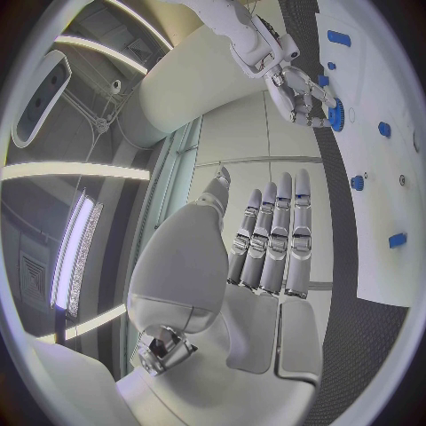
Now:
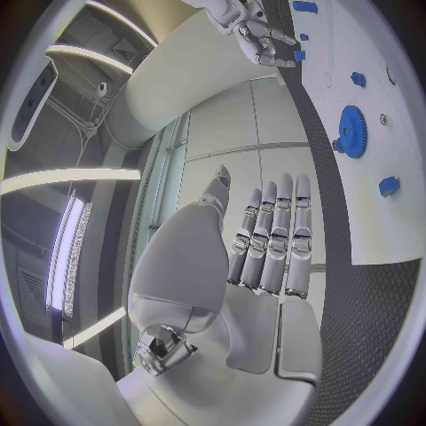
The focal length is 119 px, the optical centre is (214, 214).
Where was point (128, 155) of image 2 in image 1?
[138, 155]
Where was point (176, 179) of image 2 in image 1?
[184, 183]
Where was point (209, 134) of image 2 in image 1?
[221, 141]
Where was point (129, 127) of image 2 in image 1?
[140, 127]
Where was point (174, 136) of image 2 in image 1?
[185, 139]
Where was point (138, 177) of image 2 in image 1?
[147, 177]
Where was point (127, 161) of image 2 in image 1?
[137, 161]
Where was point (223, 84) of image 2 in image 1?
[236, 93]
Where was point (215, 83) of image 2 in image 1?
[228, 91]
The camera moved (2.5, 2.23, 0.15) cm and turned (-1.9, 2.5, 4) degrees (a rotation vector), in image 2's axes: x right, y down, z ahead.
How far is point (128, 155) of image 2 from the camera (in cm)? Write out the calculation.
Match in image 1: (138, 155)
Lens distortion: too large to triangulate
Estimated depth: about 151.0 cm
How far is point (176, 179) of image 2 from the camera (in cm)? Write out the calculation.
Match in image 1: (184, 183)
Lens distortion: too large to triangulate
Estimated depth: about 180.3 cm
